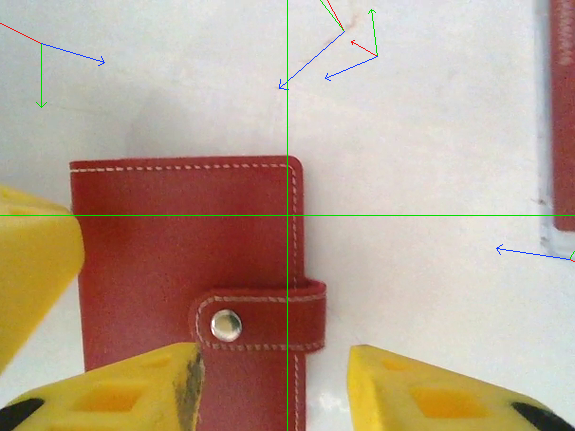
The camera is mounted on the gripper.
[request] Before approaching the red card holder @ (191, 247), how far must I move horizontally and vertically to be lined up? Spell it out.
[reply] Left: twenty-seven millimetres and up: thirteen millimetres.
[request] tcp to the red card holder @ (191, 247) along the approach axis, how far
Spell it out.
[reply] Thirty-five millimetres.
